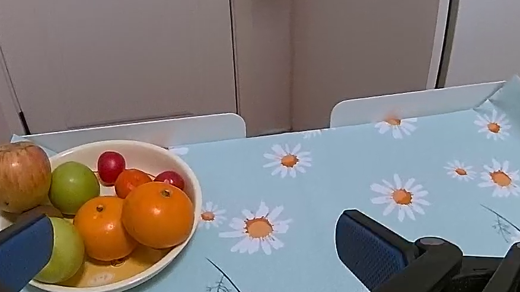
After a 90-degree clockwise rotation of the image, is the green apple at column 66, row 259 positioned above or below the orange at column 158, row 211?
Above
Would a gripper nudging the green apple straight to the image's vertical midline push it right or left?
Right
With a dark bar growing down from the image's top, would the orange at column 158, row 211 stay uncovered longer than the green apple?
No
